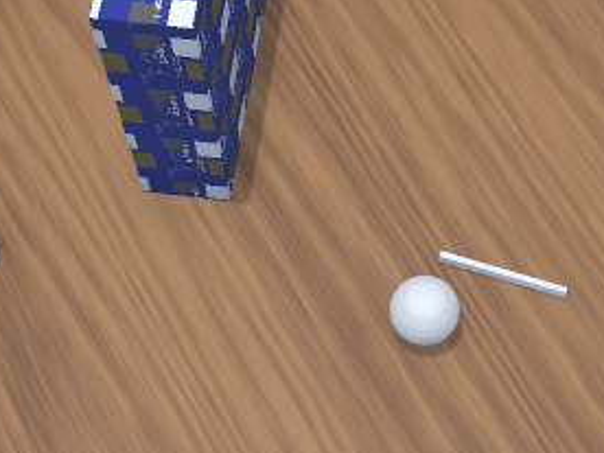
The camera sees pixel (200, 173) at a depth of 105.2 cm.
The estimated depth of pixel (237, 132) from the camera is 108.3 cm.
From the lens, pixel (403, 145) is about 109.6 cm away.
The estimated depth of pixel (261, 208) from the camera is 108.2 cm.
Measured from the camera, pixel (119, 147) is 110.6 cm away.
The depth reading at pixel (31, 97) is 112.4 cm.
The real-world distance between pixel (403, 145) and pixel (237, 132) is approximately 11.0 cm.
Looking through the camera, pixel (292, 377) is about 103.5 cm away.
